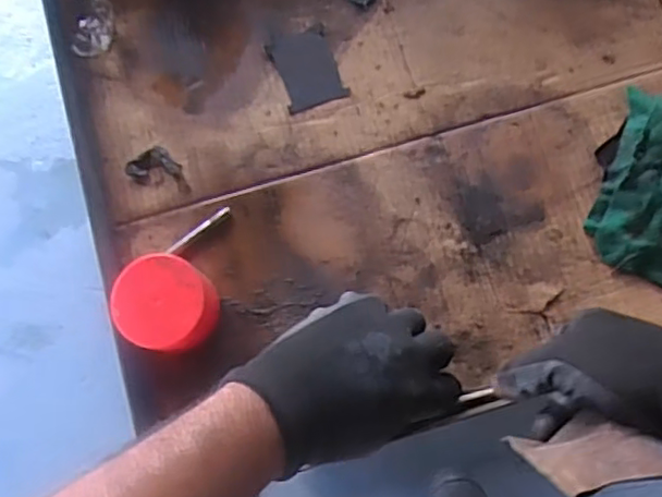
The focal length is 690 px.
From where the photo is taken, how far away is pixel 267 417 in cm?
37.1

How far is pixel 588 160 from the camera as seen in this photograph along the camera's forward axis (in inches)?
20.65

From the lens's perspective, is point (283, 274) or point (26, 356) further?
point (26, 356)

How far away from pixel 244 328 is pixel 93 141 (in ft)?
0.619

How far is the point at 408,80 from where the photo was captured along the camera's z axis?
54.6 cm

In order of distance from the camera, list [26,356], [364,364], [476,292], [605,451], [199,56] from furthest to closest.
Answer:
[26,356] > [199,56] > [476,292] > [364,364] > [605,451]

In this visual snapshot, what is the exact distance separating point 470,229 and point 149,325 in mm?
243

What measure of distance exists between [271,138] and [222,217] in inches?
2.92

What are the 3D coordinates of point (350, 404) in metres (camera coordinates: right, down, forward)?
(0.011, 0.090, 0.395)

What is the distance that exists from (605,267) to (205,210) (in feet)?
0.997

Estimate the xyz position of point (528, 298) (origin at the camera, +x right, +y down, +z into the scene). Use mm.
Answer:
(145, 36, 503)

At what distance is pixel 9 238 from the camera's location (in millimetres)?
1430

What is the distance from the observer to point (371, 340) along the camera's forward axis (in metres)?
0.410

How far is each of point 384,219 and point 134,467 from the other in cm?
26.5

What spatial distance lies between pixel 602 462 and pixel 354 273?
0.235m

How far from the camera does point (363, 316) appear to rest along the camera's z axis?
0.424 metres

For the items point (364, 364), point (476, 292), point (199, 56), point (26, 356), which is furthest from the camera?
point (26, 356)

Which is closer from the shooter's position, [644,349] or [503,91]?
[644,349]

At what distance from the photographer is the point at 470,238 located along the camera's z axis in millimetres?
514

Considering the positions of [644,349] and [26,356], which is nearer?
[644,349]

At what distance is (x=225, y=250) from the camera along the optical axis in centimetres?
52.1

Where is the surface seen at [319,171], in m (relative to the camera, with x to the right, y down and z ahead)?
(-0.009, -0.060, 0.533)

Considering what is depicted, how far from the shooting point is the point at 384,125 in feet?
1.766
